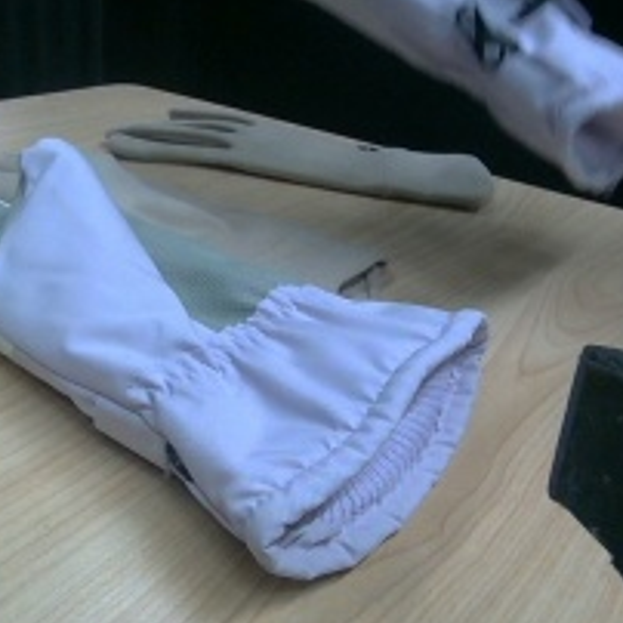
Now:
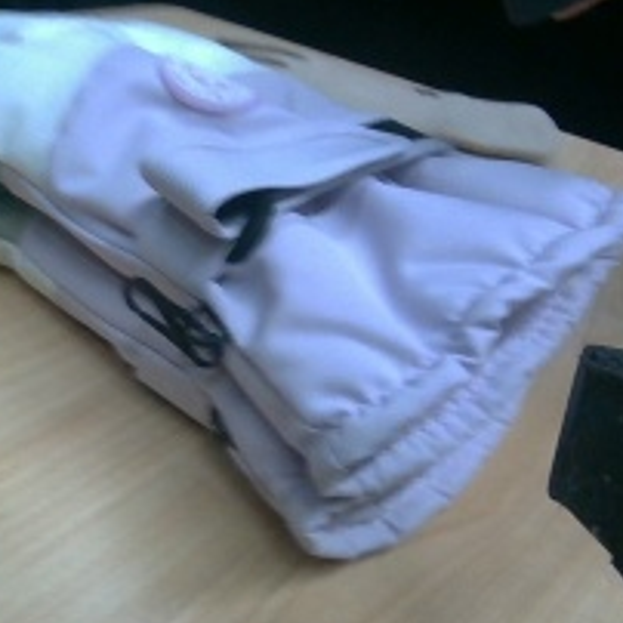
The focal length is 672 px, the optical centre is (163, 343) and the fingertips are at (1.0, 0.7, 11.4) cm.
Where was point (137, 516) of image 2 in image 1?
[107, 549]
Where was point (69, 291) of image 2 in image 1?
[27, 352]
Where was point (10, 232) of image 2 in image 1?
out of view
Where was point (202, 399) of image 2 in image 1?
[157, 438]
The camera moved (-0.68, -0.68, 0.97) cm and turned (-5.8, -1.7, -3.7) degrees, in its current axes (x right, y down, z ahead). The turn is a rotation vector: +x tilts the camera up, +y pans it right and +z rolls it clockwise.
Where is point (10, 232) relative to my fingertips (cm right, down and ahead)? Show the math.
In image 1: out of view, so can't triangulate
Depth by eye ≈ 21.5 cm
Right of the camera = (x − centre x) × depth / focal length = (10 − 163) × 21.5 / 672 = -4.9 cm
Down from the camera = (y − centre y) × depth / focal length = (232 − 343) × 21.5 / 672 = -3.6 cm
From the fingertips = (right, down, depth) − fingertips = (-4.9, -3.6, 21.5) − (1.0, 0.7, 11.4) = (-5.9, -4.3, 10.1) cm
Between the fingers? no
